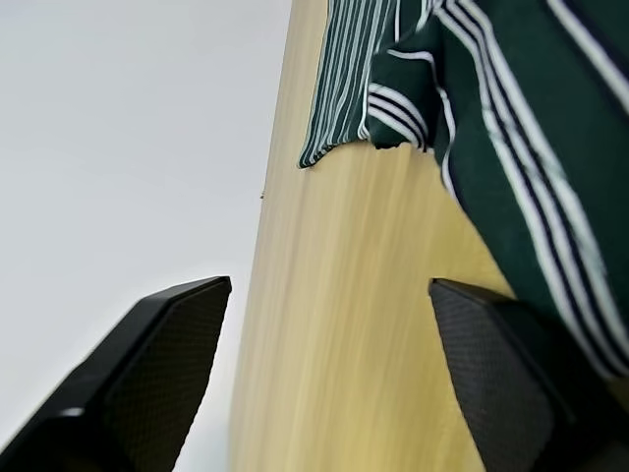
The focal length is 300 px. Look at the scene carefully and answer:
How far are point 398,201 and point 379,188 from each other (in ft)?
0.083

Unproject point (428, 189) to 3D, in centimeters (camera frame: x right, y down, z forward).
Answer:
(4.9, -3.0, 13.5)

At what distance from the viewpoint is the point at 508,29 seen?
89 millimetres

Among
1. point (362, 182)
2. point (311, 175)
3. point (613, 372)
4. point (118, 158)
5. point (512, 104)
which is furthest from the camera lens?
point (118, 158)

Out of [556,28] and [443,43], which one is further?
[443,43]

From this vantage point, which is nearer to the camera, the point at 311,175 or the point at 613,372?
the point at 613,372

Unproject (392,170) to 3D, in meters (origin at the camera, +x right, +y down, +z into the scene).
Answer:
(0.042, -0.049, 0.171)

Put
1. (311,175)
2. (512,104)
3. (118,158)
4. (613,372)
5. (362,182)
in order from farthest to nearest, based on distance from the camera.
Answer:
(118,158) → (311,175) → (362,182) → (512,104) → (613,372)

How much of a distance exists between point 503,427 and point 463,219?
0.240 feet

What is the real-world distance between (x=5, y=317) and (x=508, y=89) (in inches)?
37.37

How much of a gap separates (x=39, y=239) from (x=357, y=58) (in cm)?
76.1

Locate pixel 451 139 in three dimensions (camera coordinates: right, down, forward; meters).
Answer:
(0.049, -0.043, 0.110)

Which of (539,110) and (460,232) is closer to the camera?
(539,110)

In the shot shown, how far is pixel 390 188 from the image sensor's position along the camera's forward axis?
0.564 ft

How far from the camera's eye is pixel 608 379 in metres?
0.064

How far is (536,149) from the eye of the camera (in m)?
0.082

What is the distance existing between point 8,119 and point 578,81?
2.876ft

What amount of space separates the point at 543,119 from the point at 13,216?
0.877 m

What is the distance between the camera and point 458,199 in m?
0.107

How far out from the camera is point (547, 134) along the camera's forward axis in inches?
3.14

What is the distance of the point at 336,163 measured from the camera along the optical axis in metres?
0.267

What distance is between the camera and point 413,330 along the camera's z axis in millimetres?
134

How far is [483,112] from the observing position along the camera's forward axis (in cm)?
9.8
